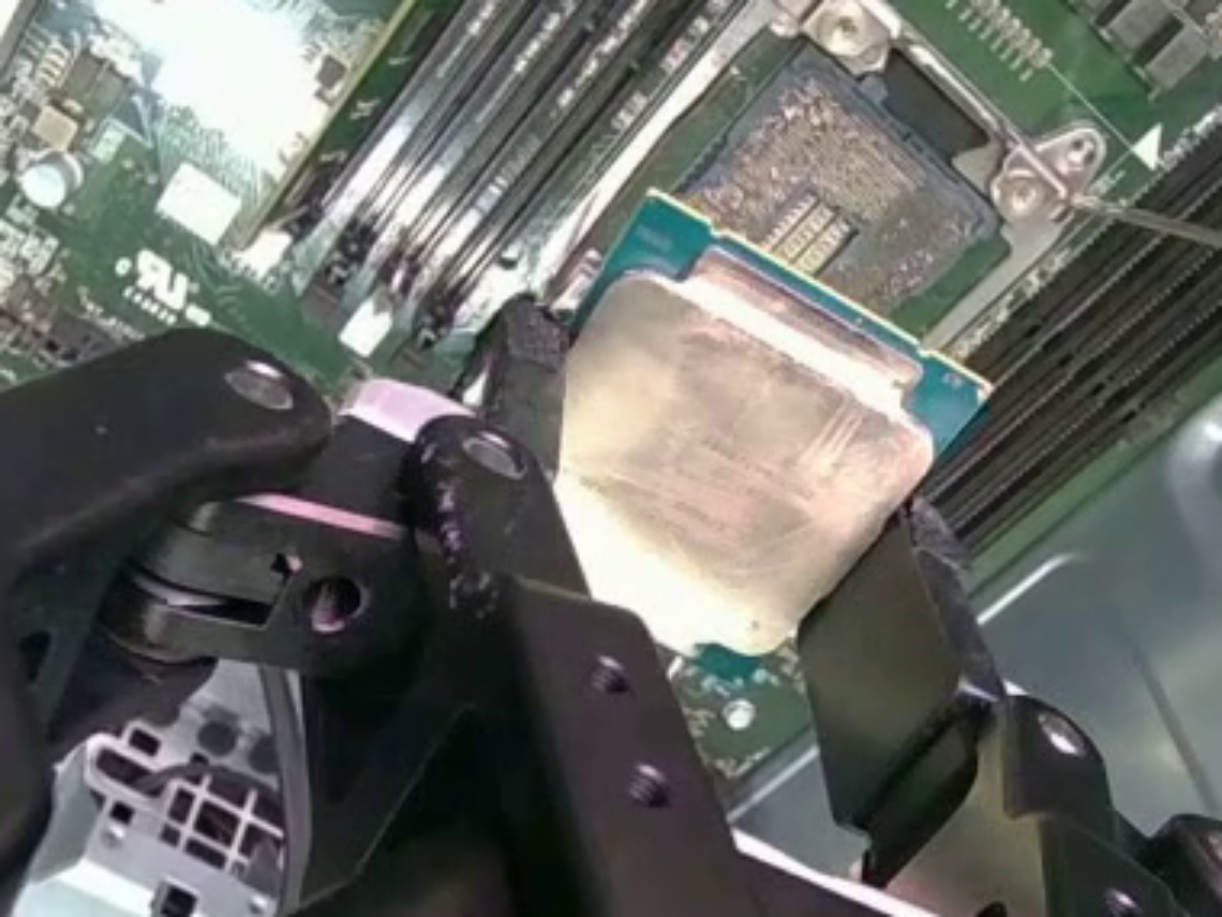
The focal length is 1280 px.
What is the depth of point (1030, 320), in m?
0.253
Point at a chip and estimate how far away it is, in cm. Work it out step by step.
Pixel: (744, 426)
Opposite edges: (566, 356), (872, 540)
Apparent span = √((872 − 566)² + (540 − 356)²) = 357 px
Real span ≈ 4.2 cm
Distance = focal length × real span / apparent span = 1280 × 4.2 / 357 = 15.1 cm
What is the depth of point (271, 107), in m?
0.235
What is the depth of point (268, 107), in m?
0.235
